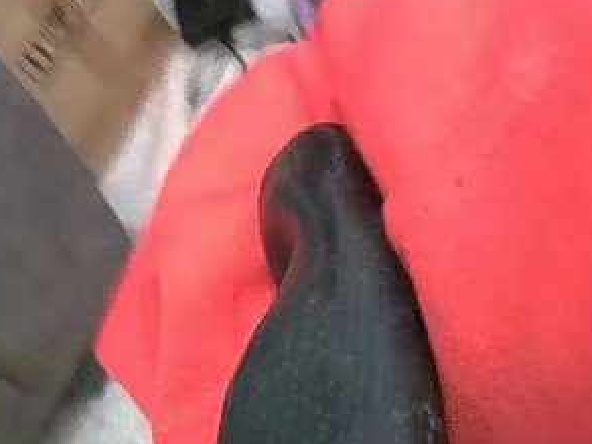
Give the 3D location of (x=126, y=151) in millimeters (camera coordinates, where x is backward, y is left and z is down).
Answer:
(-1025, 206, -88)

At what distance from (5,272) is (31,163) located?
0.303ft

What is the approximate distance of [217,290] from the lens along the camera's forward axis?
108 millimetres

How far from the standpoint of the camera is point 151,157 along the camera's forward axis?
3.300ft

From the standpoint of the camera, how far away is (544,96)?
0.196ft

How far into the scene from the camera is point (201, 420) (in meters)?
0.103

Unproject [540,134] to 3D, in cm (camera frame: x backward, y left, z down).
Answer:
(-5.9, -1.8, -0.6)

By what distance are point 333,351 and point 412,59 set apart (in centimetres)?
3.3

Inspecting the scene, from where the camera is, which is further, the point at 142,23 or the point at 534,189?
the point at 142,23

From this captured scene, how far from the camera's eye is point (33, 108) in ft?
2.306

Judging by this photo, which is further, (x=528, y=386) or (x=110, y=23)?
(x=110, y=23)

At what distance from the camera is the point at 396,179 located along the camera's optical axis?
68 mm

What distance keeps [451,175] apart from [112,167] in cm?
98.7

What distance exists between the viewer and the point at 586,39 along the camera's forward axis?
5.8 cm

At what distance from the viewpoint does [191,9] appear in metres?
1.046

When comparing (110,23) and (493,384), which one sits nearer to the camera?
(493,384)

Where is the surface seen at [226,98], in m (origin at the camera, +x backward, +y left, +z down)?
(-0.130, 0.011, -0.020)

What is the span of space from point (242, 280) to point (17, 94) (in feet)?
2.058

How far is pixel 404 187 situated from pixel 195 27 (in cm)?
100.6

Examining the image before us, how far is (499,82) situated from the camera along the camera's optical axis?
2.52 inches
